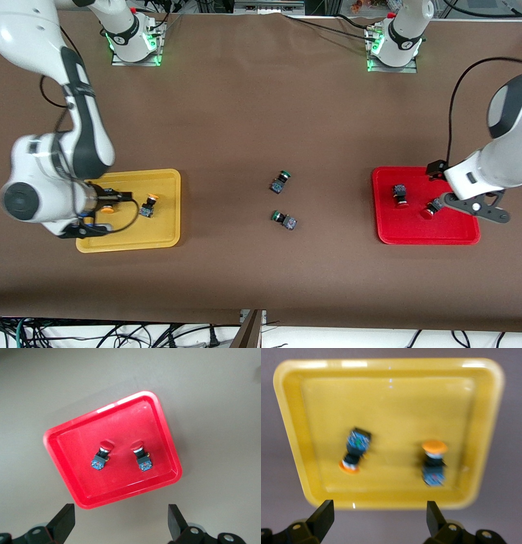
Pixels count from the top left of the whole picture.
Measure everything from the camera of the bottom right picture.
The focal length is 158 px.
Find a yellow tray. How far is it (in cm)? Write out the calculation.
Position in the image: (395, 409)
Endpoints: (388, 359), (389, 509)
Size in pixels = √((389 - 388)² + (509 - 359)²) = 150 px
True size ≈ 26.7 cm
Depth = focal length · true size / size in pixels = 158 · 26.7 / 150 = 28.1 cm
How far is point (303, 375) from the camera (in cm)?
24.8
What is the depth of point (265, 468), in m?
0.321
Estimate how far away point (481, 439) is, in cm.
26.4
